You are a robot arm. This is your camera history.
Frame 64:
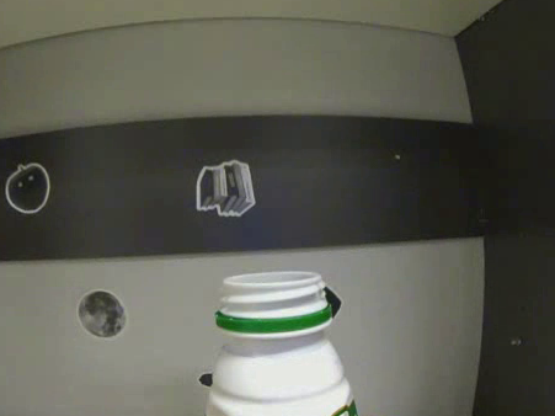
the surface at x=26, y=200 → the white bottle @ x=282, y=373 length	27.8 centimetres
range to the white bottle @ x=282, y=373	11.3 centimetres
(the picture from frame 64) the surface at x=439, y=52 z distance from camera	34.8 centimetres
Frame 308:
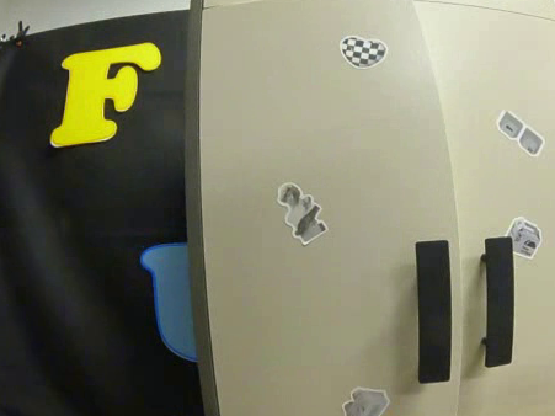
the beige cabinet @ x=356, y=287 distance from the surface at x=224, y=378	17.7 centimetres
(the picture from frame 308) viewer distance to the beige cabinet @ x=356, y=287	37.5 centimetres
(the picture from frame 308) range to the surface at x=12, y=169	83.3 centimetres
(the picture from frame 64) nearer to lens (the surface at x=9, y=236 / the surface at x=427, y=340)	the surface at x=9, y=236
